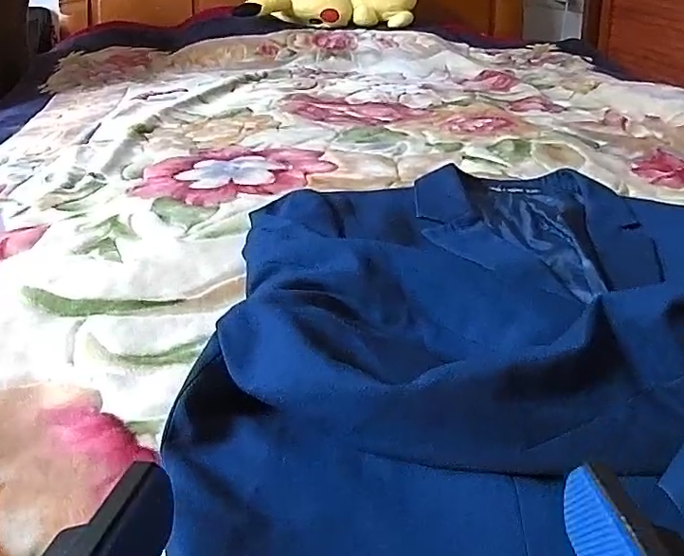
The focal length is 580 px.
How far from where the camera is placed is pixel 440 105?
90.9cm

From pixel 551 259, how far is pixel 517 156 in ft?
0.911

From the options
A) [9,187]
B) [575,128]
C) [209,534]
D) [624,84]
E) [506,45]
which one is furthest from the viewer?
[506,45]

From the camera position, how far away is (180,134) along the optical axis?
2.359 feet

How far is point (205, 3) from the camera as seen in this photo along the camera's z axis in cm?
151.5

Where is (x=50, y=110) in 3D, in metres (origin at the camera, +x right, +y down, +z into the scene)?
(-0.524, -0.308, 0.930)

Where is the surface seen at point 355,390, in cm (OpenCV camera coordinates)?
(0.5, 4.5, 23.3)

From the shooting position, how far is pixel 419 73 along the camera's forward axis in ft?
4.027

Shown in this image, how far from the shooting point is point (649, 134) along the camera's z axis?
76.1 centimetres

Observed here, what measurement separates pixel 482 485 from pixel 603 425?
5.7 centimetres

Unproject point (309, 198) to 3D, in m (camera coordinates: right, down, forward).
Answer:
(-0.024, -0.059, 0.431)

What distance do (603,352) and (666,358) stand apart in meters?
0.030

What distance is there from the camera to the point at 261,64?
1.208 meters

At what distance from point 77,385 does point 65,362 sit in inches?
0.96

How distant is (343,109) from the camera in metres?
0.851

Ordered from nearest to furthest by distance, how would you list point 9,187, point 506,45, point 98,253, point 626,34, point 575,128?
1. point 98,253
2. point 9,187
3. point 575,128
4. point 626,34
5. point 506,45

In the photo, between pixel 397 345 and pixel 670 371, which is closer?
pixel 670 371

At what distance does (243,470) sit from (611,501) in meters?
0.160

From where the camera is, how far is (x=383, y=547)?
188 mm

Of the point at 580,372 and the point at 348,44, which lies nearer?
the point at 580,372

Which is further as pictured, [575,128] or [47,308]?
[575,128]

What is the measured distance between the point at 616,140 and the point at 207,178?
1.758 feet

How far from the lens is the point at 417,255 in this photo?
1.074 ft
